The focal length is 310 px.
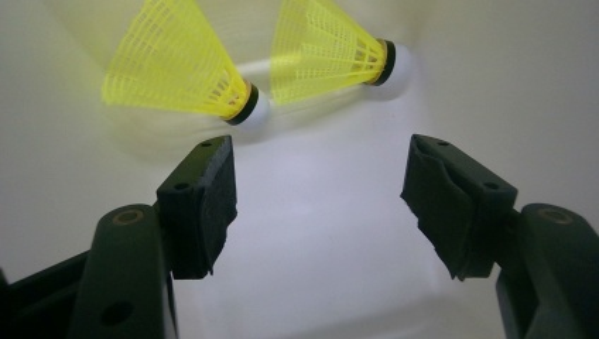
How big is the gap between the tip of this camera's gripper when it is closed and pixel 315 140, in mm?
87

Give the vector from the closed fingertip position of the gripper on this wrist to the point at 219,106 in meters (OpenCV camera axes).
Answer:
(-0.046, -0.028, 0.049)

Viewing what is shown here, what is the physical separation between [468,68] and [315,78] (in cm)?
12.1

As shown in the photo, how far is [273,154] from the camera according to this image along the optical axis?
0.631 feet

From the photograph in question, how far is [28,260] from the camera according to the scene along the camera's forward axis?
0.187 metres

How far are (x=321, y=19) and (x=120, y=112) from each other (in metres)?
0.134

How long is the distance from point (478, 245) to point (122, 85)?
0.152 meters

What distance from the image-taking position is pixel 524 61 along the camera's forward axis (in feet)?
0.682

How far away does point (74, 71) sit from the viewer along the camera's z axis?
0.620 feet

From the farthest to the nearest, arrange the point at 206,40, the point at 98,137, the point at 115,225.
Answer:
the point at 98,137, the point at 206,40, the point at 115,225

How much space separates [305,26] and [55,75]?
0.164 meters

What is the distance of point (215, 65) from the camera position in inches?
5.62

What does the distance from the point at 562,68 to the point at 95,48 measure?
30.8 centimetres

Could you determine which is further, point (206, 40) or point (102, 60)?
point (102, 60)

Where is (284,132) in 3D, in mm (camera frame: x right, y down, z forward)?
(-9, -24, 193)

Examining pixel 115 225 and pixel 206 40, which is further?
pixel 206 40

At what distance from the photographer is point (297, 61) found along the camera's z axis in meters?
0.141

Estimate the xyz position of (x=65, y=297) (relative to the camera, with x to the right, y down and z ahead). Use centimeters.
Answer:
(-4.9, 2.6, 6.3)

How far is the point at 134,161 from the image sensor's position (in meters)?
0.188

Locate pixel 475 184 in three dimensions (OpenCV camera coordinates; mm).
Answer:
(44, 4, 76)

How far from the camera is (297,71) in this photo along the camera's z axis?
14.4 centimetres

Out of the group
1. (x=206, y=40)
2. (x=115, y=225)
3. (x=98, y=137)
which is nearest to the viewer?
(x=115, y=225)

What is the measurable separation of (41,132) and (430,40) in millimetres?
257

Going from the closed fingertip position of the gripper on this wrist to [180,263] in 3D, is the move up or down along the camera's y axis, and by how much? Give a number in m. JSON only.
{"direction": "down", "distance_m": 0.029}

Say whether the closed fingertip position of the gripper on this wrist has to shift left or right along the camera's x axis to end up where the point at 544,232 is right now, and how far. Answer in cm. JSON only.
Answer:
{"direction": "right", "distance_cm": 4.8}

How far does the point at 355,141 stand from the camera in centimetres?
19.5

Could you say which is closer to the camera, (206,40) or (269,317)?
(206,40)
